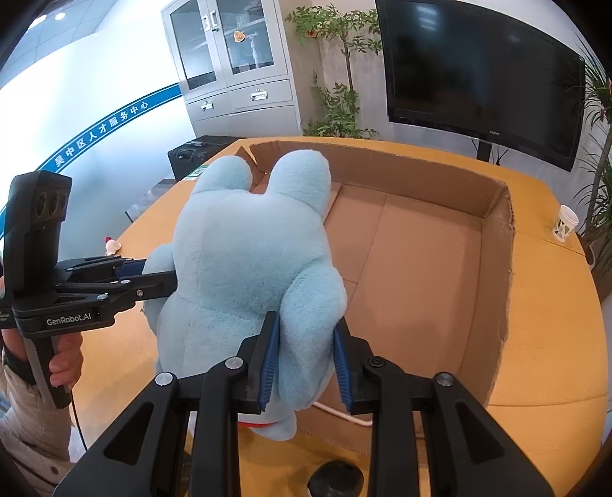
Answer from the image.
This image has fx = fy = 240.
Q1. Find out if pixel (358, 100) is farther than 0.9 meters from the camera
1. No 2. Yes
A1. 2

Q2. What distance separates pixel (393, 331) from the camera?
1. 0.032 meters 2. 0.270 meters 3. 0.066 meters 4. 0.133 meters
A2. 2

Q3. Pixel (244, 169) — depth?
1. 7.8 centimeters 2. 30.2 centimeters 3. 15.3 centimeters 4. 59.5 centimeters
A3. 3

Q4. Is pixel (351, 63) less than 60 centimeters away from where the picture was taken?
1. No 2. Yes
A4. 1

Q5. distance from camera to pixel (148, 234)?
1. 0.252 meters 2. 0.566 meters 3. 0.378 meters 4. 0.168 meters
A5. 2

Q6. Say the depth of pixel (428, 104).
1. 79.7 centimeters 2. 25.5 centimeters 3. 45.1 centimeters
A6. 1

